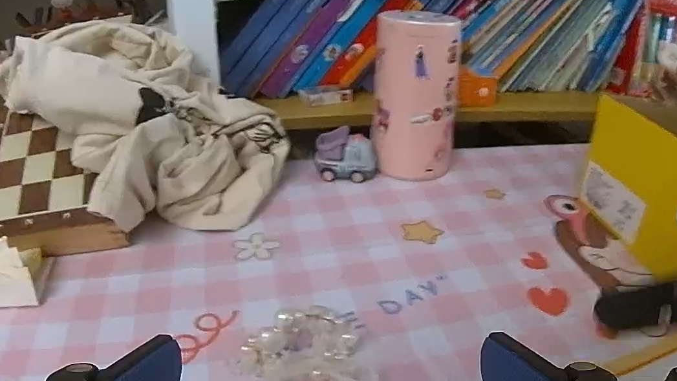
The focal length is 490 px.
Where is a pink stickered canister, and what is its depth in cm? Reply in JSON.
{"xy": [419, 45], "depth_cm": 42.0}
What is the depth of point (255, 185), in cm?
43.9
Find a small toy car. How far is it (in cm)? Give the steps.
Pixel: (343, 156)
Endpoints: (316, 152), (375, 155)
Apparent size = √((375 - 316)² + (155 - 152)²) = 59 px
Physical size ≈ 6.0 cm
Distance = focal length × physical size / apparent size = 490 × 6.0 / 59 = 49.8 cm
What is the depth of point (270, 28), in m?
0.537
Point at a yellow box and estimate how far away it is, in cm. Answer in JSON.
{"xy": [655, 156], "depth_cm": 34.9}
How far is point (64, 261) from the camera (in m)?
0.374
